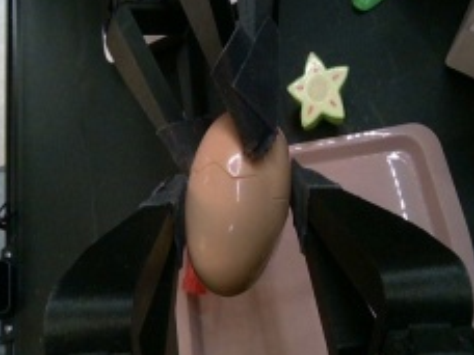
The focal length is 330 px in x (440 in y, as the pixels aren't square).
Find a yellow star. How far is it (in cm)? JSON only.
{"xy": [317, 92], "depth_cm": 25.9}
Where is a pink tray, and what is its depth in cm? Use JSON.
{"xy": [265, 345], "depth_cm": 25.2}
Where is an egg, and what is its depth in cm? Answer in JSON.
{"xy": [235, 206], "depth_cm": 11.3}
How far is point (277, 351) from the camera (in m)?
0.248
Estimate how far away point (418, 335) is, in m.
0.071
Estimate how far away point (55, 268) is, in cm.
33.6
